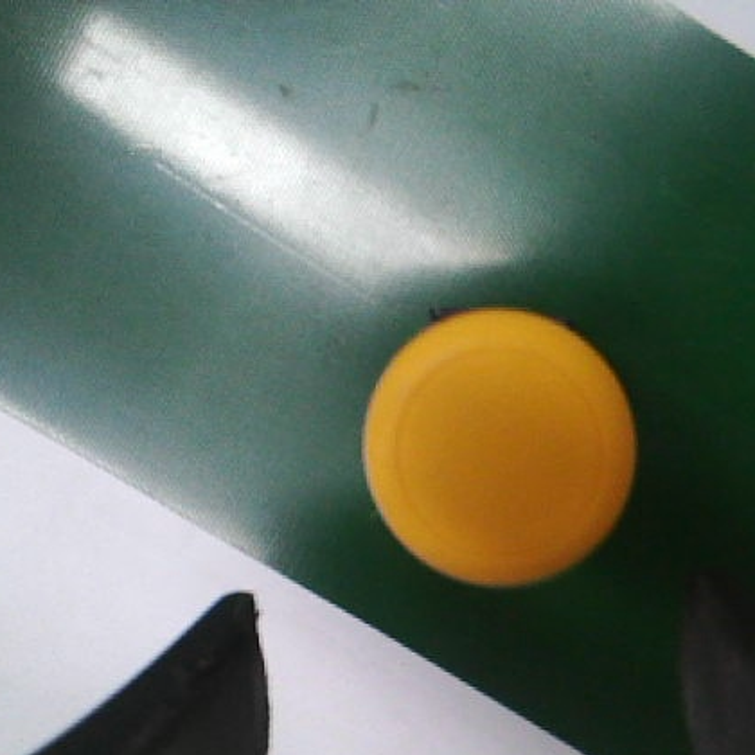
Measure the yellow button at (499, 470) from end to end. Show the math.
True size ≈ 4.3 cm
Edges: (499, 310), (499, 585)
Size in the image = 585 - 310 = 275 px
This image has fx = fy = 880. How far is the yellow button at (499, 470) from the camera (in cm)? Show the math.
Distance = focal length × true size / size in the image = 880 × 4.3 / 275 = 13.8 cm
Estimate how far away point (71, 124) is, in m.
0.19
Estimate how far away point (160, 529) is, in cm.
27.1
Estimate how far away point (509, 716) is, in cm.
27.6
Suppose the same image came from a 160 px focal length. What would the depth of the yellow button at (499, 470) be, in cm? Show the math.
Distance = focal length × true size / size in the image = 160 × 4.3 / 275 = 2.5 cm
